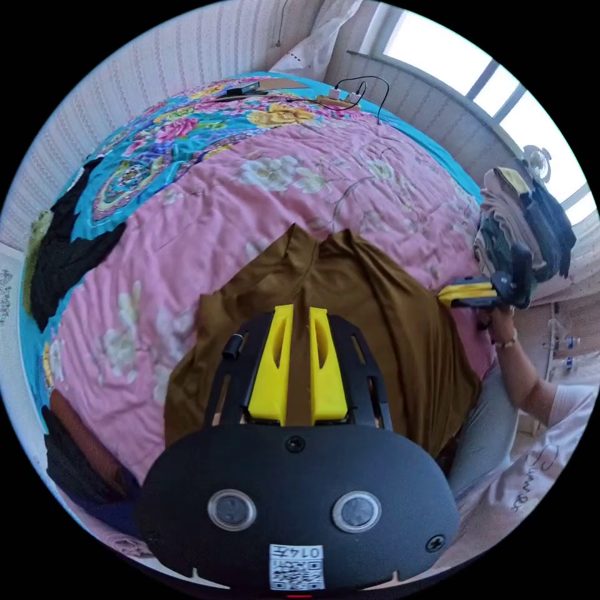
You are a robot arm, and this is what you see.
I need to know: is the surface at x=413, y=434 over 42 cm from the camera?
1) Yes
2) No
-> 2
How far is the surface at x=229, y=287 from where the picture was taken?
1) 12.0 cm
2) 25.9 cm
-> 2
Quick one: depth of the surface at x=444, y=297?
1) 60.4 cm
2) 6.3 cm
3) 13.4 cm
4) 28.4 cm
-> 4
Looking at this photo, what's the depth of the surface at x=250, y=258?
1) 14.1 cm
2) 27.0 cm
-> 2
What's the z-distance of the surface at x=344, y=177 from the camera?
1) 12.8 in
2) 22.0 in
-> 1
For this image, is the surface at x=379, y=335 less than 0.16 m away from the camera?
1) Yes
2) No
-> 2
